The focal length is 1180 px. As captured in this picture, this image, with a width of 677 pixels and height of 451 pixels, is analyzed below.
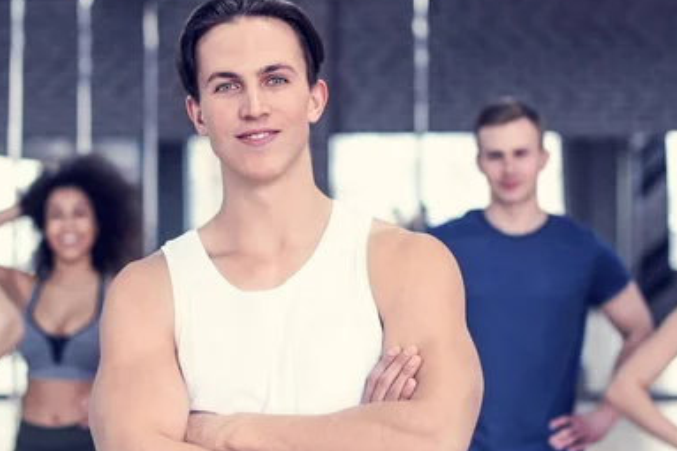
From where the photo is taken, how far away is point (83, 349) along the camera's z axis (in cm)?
323

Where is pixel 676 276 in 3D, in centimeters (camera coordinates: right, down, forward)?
(358, 54, 1259)

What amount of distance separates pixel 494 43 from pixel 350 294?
7517 mm

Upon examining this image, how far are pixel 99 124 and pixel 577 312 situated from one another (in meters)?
6.30

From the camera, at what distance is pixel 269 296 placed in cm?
144

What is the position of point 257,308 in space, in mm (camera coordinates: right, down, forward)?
(-100, 102, 1440)

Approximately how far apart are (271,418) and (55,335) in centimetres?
199

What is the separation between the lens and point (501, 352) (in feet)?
9.24

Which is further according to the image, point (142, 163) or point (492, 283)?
point (142, 163)

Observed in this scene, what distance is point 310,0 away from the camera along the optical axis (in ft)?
28.2

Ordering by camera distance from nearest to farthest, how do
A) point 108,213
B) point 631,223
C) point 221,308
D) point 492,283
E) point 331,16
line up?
point 221,308 → point 492,283 → point 108,213 → point 331,16 → point 631,223

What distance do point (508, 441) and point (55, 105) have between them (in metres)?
6.46

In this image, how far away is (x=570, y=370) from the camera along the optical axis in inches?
113

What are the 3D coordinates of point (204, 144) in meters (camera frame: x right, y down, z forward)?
(-1.21, -0.73, 10.57)

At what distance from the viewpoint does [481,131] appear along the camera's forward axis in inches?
115

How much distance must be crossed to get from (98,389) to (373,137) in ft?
24.4

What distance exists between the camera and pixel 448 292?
4.87 ft

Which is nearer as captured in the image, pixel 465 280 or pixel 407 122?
pixel 465 280

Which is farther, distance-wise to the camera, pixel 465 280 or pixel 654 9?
pixel 654 9

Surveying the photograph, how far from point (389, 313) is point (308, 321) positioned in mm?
101

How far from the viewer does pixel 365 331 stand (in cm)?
144

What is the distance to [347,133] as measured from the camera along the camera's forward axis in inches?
344

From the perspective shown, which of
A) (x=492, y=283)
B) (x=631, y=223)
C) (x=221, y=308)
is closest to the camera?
(x=221, y=308)
